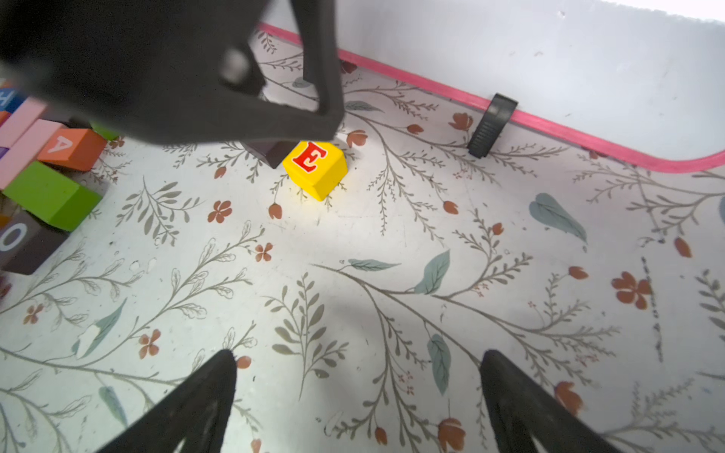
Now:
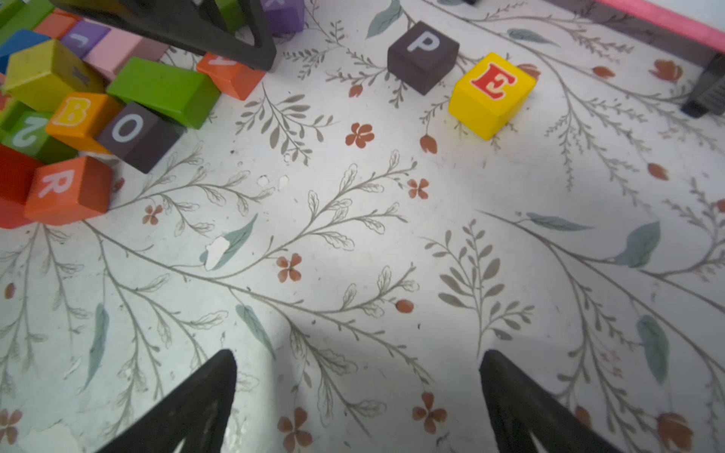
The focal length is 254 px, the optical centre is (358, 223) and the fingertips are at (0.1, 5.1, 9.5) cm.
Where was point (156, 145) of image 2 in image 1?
[39, 248]
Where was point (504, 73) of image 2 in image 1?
[318, 149]
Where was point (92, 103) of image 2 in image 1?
out of view
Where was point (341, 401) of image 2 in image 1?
out of view
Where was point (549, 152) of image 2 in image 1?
[370, 204]
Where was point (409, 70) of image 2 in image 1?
[256, 152]
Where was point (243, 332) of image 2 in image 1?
[103, 413]
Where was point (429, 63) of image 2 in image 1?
[266, 149]
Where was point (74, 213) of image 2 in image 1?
out of view
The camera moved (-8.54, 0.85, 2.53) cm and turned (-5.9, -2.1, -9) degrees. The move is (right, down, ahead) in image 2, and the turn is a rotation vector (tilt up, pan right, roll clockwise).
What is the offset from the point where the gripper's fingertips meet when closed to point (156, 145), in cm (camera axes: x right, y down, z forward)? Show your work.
Same point in image 1: (39, 248)
Lens distortion: small
With the camera's turn undone = (39, 248) rotated by (5.9, 2.1, 9) degrees = (62, 174)
Parallax in x = 62 − 156 = -94 px
Pixels from centre = 62 − 358 = -296 px
Depth = (focal length × move right − pixels from centre × move ahead) / parallax = (254 × (-8.54) − (-296) × 2.53) / (-94) = (-2169.16 − (-748.88)) / (-94) = -1420.28 / (-94) = 15.1 cm
Right of the camera ≈ -12.1 cm
Down from the camera ≈ -4.3 cm
Offset = (right, down, depth) − fingertips = (-12.1, -4.3, 15.1) − (0.1, 5.1, 9.5) = (-12.2, -9.4, 5.6) cm
If I closed now, would that point be between the fingertips? no
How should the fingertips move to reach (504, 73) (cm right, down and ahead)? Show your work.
Same point in image 1: (318, 149)
Lens distortion: small
With the camera's turn undone = (318, 149) rotated by (5.9, 2.1, 9) degrees = (341, 115)
Parallax in x = 341 − 504 = -163 px
Pixels from centre = 341 − 358 = -17 px
Depth = (focal length × move right − pixels from centre × move ahead) / parallax = (254 × (-8.54) − (-17) × 2.53) / (-163) = (-2169.16 − (-43.01)) / (-163) = -2126.15 / (-163) = 13.0 cm
Right of the camera ≈ 7.4 cm
Down from the camera ≈ -7.1 cm
Offset = (right, down, depth) − fingertips = (7.4, -7.1, 13.0) − (0.1, 5.1, 9.5) = (7.3, -12.2, 3.5) cm
If I closed now, would that point be between the fingertips? no
